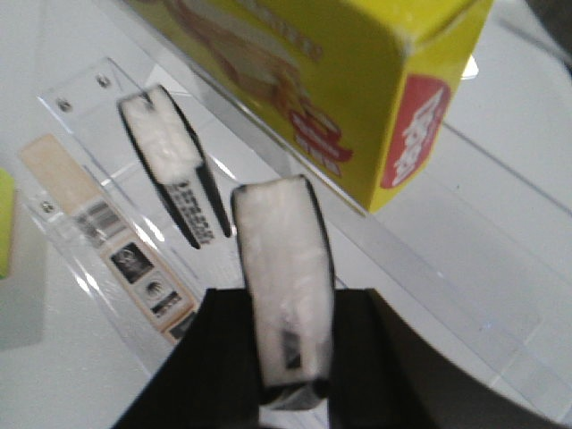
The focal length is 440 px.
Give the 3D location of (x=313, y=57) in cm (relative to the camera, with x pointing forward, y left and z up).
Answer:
(14.7, -1.0, 4.9)

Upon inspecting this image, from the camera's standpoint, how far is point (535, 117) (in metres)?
0.401

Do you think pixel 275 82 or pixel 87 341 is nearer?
pixel 275 82

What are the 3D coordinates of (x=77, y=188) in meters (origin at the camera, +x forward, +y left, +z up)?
(0.265, 0.123, 0.010)

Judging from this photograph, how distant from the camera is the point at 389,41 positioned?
0.119 metres

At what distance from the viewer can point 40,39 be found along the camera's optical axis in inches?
18.19

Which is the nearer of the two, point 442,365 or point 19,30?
point 442,365

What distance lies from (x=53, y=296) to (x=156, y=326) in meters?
0.144

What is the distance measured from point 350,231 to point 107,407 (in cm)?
20.8

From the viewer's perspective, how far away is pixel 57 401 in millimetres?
290

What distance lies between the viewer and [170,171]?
199 mm

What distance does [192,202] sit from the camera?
216 millimetres

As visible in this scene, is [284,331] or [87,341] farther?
[87,341]

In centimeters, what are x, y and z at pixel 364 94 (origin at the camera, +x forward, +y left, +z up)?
(14.1, -2.6, 3.5)

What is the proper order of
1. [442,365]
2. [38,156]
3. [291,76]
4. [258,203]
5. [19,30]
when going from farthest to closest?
[19,30] > [38,156] > [291,76] > [258,203] > [442,365]

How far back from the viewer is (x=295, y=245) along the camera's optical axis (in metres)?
0.102

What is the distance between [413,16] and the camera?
0.379 ft

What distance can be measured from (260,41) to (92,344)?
0.246 metres

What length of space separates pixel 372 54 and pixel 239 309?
0.080 metres

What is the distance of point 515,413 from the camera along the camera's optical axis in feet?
0.233

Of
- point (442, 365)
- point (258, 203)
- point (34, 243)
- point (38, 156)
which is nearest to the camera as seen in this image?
point (442, 365)

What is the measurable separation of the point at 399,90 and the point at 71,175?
215 mm

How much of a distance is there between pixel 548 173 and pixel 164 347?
33.4 centimetres
